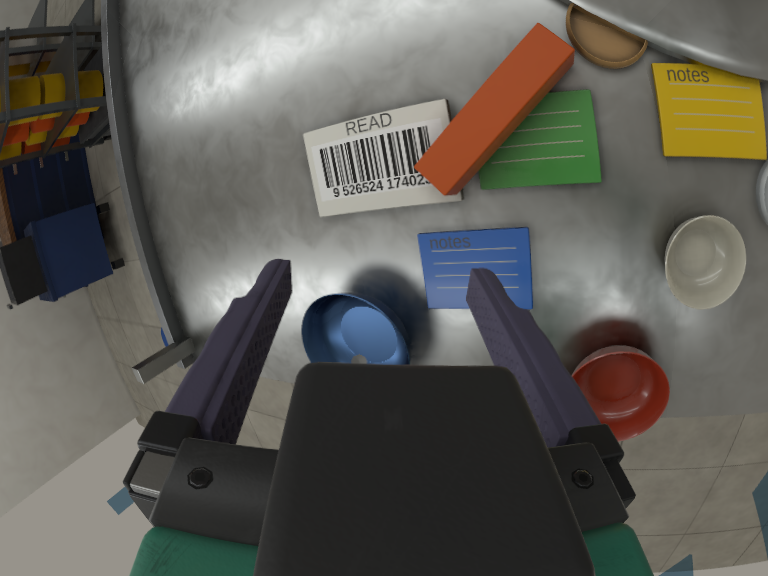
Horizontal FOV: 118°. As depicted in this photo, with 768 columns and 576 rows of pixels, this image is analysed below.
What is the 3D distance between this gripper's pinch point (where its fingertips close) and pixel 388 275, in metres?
0.38

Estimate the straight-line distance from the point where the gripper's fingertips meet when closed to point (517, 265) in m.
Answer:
0.33

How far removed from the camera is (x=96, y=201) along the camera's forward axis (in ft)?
8.54

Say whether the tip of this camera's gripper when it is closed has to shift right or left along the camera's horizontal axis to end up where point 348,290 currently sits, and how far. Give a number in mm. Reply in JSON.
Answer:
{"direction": "left", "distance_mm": 55}

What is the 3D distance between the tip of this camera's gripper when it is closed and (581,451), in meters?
0.12

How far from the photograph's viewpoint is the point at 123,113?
0.69 meters

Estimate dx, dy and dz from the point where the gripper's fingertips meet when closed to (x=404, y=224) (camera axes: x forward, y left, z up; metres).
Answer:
(0.341, -0.030, 0.084)

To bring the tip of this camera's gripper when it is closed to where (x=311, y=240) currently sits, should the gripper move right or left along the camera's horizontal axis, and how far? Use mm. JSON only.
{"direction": "left", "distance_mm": 115}

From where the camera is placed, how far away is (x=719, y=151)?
0.931 ft

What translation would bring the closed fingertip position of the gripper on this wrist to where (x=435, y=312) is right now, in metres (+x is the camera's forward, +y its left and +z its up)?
(0.371, -0.077, -0.039)

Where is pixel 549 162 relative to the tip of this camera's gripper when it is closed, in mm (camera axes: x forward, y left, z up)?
(220, -194, 143)

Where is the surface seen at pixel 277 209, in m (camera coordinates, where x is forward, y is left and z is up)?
(0.599, 0.179, 0.132)

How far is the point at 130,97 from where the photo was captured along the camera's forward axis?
683 millimetres

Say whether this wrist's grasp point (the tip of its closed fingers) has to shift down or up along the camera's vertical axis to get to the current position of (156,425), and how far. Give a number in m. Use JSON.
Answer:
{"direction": "down", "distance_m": 0.034}

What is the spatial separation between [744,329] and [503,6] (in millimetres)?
522

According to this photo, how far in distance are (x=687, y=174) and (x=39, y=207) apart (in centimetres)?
374.2

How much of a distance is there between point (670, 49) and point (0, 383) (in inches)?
196.76

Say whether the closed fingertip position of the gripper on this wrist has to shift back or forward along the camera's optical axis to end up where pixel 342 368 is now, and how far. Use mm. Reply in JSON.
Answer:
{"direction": "back", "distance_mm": 120}

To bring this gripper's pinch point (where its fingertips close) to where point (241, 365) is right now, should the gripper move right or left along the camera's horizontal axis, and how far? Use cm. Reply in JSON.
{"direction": "left", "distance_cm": 3.8}

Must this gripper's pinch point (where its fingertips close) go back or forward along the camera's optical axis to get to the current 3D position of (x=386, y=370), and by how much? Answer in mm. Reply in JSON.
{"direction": "back", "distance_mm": 120}
